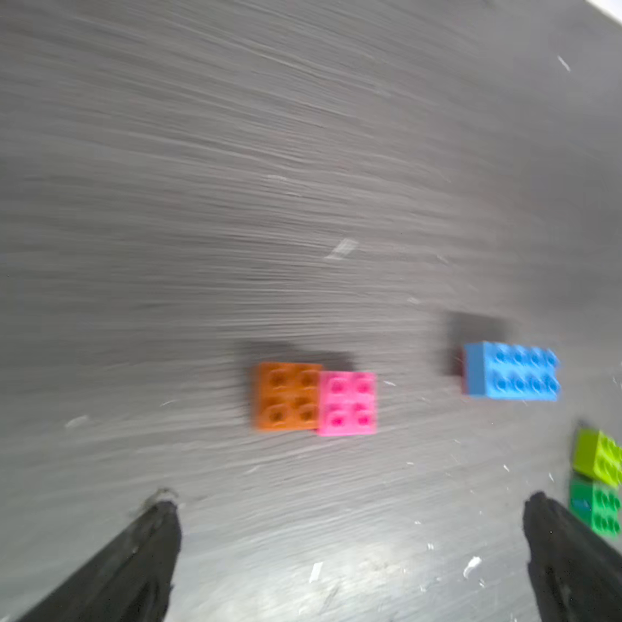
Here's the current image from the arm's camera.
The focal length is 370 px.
I need the approach-axis distance from the fingertips to the long blue studded brick at (508, 372). No need to be exact. Say it as you would aloud. Thirteen centimetres
In which lateral direction, left or right, does the long blue studded brick at (508, 372) sit relative to the gripper? Right
What distance is the orange brick at (285, 383) from the robot's fingertips? No need to be exact. Say it as you would aloud. Ten centimetres
